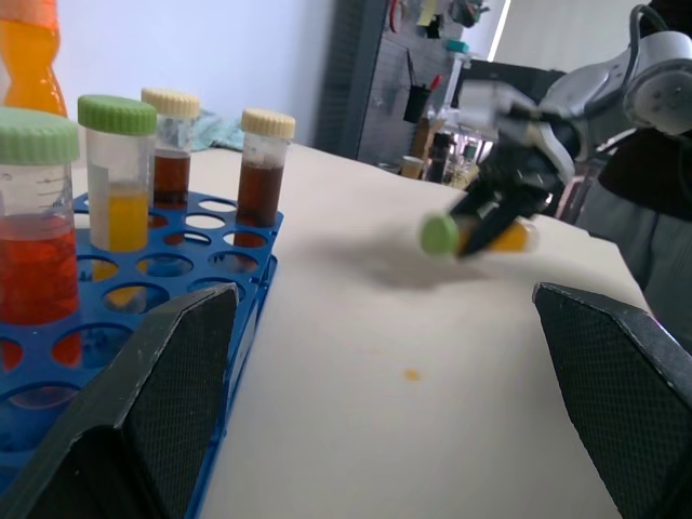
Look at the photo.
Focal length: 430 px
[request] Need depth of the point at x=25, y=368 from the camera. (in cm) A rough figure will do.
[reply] 14 centimeters.
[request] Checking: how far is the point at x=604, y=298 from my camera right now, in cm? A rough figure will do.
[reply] 8 centimeters.
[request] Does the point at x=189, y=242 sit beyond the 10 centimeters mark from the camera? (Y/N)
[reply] Y.
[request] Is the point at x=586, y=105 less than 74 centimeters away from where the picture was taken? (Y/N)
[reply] Y.
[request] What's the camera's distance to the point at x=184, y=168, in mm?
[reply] 271 millimeters.
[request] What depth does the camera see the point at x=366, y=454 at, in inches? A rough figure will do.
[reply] 7 inches.
